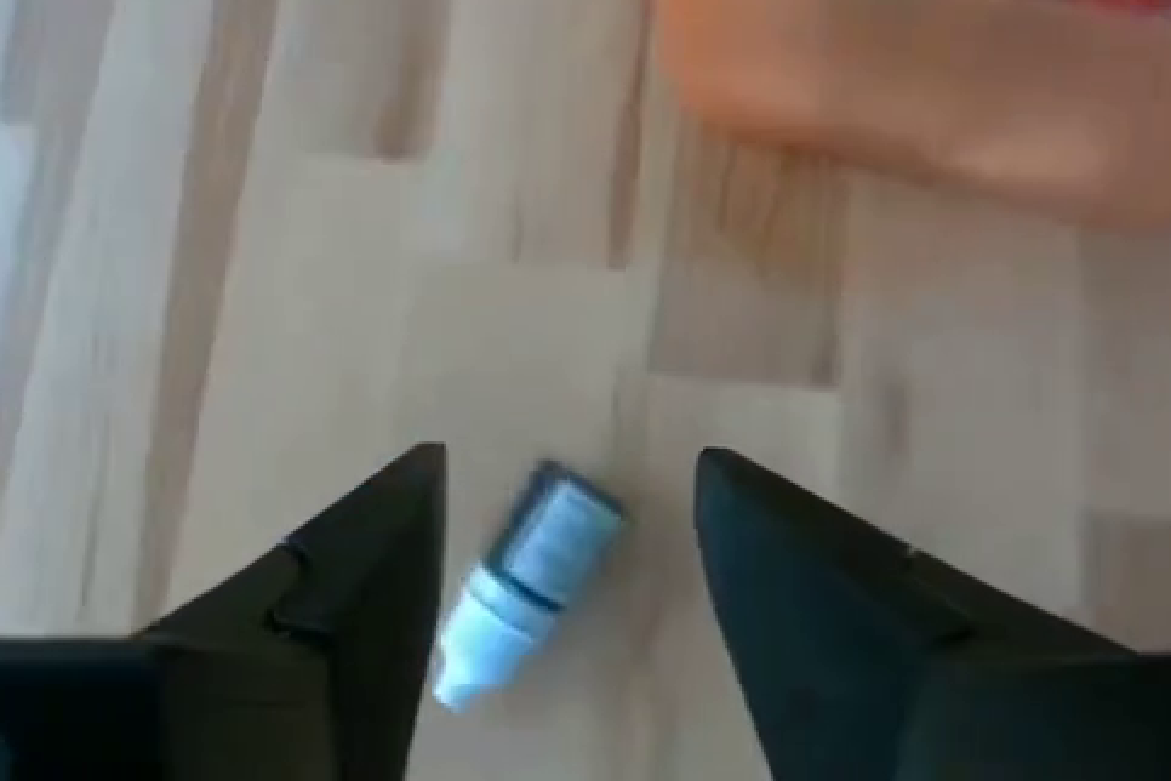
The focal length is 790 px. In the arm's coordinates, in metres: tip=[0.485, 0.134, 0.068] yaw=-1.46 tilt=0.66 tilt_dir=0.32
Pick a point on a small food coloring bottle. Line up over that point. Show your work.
Small food coloring bottle: at (534, 568)
Where the gripper would land: (602, 516)
Error right in the image ~ -0.012 m
Error up in the image ~ -0.009 m
Image right, in the arm's axes = (cos(yaw), sin(yaw)) = (cos(-1.46), sin(-1.46)) = (0.111, -0.994)
Image up, in the arm's axes = (-sin(yaw), cos(yaw)) = (0.994, 0.111)
Move = error right * image right + error up * image up = -0.012 * (0.111, -0.994) + (-0.009) * (0.994, 0.111) = (-0.010, 0.011) m
Target = tip + move = (0.485, 0.134) + (-0.010, 0.011) = (0.475, 0.145) m
Length of the move = sqrt((-0.010)**2 + 0.011**2) = 0.015 m
Already lined up (within 0.02 m)? 0.015 < 0.02, so yes
